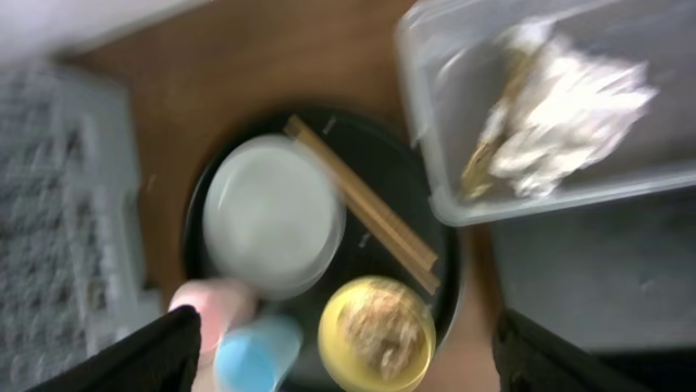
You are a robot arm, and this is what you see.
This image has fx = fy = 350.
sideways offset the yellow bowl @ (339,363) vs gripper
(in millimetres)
Left 7 mm.

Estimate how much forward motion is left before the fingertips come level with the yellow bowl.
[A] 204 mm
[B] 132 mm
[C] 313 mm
[A]

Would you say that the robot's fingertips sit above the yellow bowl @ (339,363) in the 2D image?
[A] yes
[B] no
[A]

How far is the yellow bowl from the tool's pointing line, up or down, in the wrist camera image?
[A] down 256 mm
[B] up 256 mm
[A]

